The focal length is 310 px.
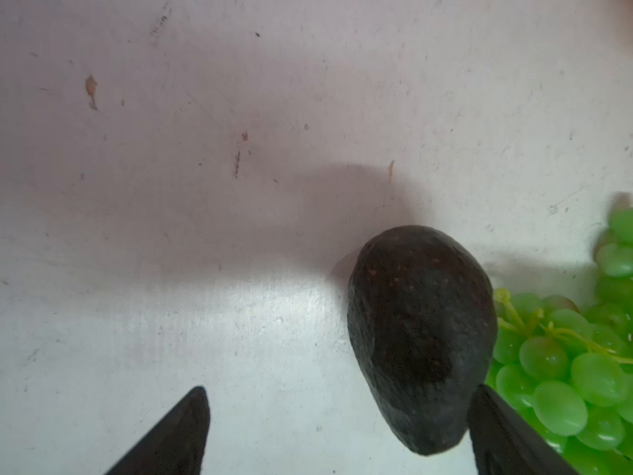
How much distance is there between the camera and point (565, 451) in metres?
0.131

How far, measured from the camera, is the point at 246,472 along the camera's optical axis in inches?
6.72

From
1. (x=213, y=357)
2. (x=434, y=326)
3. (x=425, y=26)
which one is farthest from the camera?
(x=213, y=357)

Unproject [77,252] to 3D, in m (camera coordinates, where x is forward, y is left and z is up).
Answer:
(0.134, 0.096, -0.006)

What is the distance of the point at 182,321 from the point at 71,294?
44 mm

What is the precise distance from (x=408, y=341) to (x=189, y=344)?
0.329 feet

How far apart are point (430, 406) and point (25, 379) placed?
16.6 centimetres

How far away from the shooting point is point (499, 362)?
6.08 inches

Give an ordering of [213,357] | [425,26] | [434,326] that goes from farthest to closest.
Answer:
[213,357]
[425,26]
[434,326]

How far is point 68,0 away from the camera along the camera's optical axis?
4.45 inches

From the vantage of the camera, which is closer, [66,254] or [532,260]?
[66,254]

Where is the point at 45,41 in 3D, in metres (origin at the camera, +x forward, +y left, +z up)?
(0.115, 0.095, 0.064)

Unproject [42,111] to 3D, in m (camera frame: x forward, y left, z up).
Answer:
(0.120, 0.099, 0.043)

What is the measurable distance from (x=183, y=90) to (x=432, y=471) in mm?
233

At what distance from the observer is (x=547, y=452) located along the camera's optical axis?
6.6cm

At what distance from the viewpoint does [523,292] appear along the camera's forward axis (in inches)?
6.63

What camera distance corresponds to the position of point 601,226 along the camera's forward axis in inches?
6.50

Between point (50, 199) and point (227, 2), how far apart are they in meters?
0.098

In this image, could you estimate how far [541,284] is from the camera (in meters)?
0.169

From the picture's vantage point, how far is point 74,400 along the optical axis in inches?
5.85

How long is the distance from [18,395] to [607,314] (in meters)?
0.285

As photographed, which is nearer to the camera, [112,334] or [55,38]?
[55,38]

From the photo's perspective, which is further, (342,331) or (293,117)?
(342,331)
